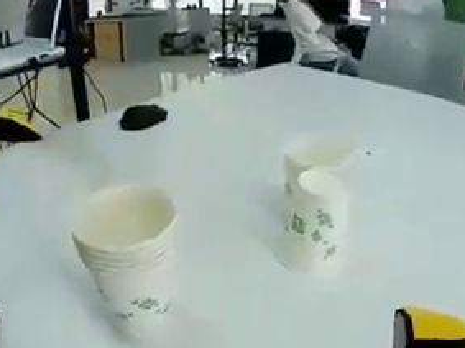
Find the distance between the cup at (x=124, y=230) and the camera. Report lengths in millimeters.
254mm

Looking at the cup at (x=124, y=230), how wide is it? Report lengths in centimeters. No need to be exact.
6cm

